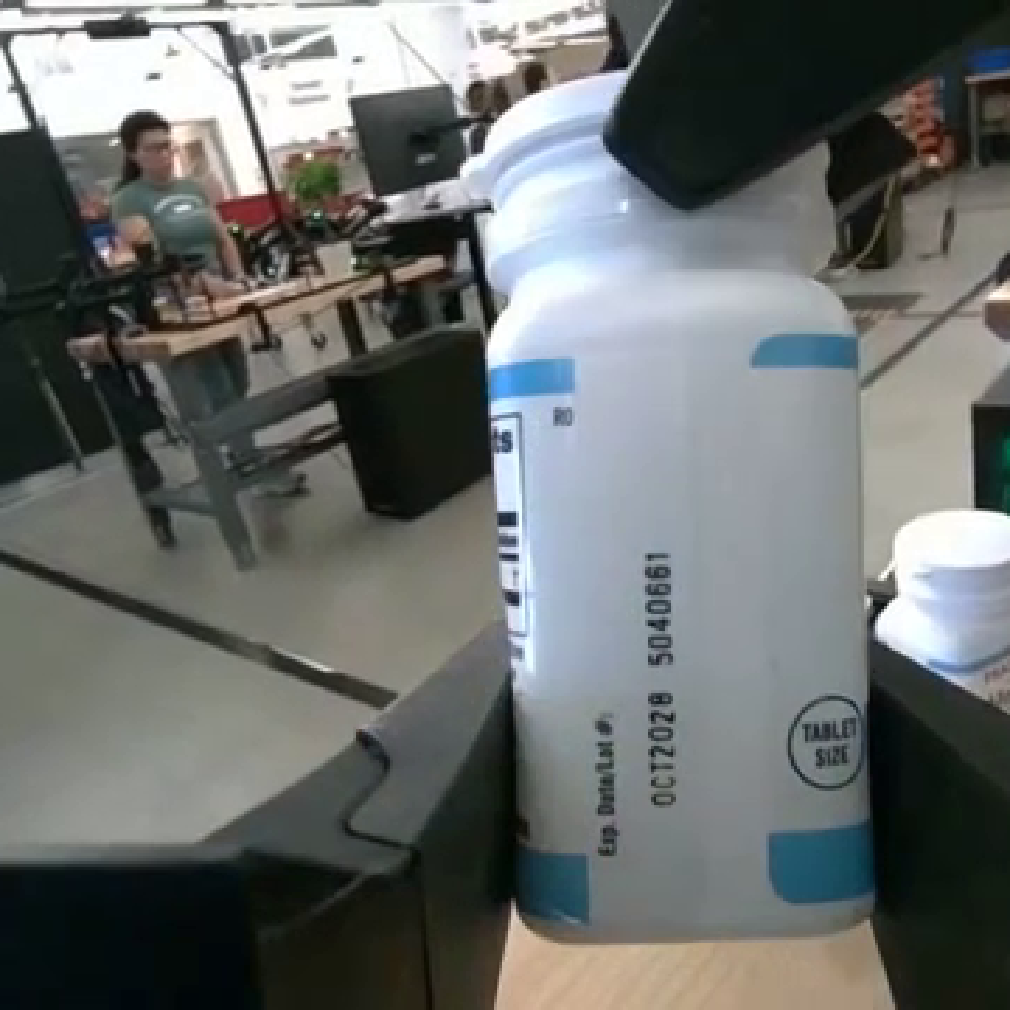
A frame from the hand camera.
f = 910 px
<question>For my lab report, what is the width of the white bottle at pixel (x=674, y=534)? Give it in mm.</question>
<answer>34 mm</answer>
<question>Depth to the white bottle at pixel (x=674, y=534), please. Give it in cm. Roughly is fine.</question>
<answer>8 cm</answer>
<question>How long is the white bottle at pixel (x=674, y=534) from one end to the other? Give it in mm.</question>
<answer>68 mm</answer>
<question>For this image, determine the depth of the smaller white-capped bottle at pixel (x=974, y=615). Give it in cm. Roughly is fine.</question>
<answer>26 cm</answer>
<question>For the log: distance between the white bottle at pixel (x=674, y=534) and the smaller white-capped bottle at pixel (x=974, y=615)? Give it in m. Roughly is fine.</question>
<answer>0.21 m</answer>
